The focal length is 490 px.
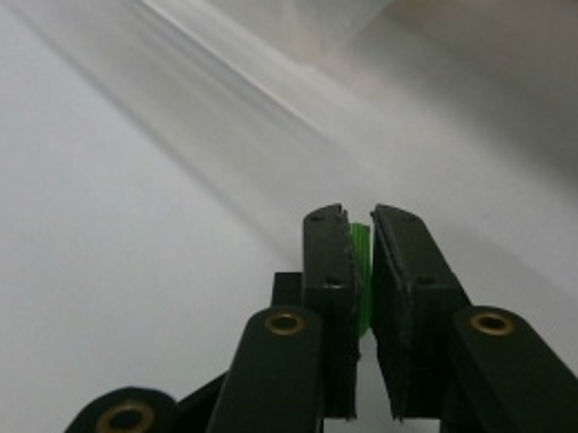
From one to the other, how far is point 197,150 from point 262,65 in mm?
36

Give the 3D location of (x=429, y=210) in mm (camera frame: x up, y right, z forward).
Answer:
(1, 38, 128)

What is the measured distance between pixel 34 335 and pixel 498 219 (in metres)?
0.12

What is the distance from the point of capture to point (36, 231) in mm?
143

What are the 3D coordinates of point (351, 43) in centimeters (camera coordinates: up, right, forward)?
(5.6, 2.1, 15.7)

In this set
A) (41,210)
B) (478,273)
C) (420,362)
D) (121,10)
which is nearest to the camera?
(420,362)

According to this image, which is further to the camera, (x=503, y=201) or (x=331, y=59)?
(x=331, y=59)

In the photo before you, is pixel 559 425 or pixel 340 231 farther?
pixel 340 231

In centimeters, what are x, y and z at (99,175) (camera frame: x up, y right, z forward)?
(1.2, -5.7, 14.9)

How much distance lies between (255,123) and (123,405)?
103 millimetres

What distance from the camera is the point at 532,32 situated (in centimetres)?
14.9

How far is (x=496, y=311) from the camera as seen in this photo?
0.229 feet

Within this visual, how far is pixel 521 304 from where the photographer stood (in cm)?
11.4

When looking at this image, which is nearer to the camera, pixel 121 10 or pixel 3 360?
pixel 3 360

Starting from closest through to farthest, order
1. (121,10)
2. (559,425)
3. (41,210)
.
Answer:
(559,425) < (41,210) < (121,10)

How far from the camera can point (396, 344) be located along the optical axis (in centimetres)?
7.9

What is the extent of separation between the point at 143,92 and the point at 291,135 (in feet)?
0.17

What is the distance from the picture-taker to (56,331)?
0.13 m

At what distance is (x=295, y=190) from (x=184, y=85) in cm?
5.5

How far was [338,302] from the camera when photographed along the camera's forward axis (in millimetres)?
76

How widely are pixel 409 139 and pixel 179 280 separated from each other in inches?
2.95

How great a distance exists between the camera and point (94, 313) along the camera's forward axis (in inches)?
5.09

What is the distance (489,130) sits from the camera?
0.445ft
